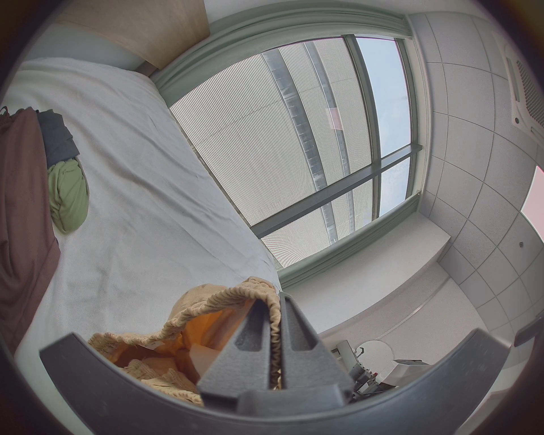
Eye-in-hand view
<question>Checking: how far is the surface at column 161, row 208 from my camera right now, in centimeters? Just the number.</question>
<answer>39.7</answer>
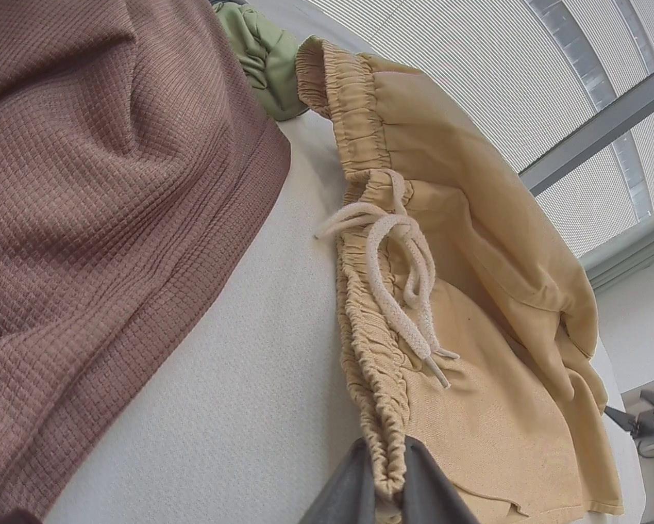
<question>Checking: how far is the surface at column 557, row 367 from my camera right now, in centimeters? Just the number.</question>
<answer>15.0</answer>
